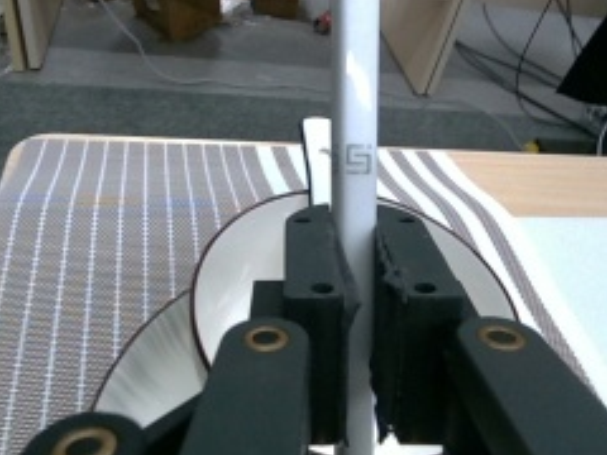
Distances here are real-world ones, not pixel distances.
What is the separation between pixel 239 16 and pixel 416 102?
724mm

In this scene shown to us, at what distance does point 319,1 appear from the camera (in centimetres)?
222.9

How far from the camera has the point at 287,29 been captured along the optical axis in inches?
78.94

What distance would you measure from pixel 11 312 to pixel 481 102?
1.853m

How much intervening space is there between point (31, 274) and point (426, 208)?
225 mm

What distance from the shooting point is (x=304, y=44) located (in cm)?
195.9

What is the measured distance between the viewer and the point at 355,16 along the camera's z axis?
3.05 inches

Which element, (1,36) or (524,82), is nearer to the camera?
(1,36)

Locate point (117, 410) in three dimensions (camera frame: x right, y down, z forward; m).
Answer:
(-0.065, 0.065, 0.195)

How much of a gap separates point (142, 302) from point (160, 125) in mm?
1273

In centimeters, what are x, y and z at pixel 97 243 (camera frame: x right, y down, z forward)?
(-10.5, 0.8, 28.0)

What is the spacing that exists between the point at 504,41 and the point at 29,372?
236.7 centimetres

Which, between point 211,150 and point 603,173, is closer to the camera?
point 211,150

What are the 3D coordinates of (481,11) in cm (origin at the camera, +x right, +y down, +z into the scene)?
(77.6, -94.2, 235.4)

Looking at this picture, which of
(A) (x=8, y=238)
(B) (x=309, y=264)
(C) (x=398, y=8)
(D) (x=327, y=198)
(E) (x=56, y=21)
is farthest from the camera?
(C) (x=398, y=8)

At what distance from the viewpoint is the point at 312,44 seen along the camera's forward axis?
6.464 feet

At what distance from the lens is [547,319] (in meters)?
0.297

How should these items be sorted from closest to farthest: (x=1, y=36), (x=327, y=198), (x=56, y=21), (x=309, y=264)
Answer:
(x=309, y=264)
(x=327, y=198)
(x=1, y=36)
(x=56, y=21)

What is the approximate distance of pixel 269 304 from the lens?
0.086 m

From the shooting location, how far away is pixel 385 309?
85 mm

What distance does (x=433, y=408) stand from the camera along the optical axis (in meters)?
0.079

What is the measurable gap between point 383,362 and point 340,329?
0.046 feet

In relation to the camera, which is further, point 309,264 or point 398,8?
point 398,8
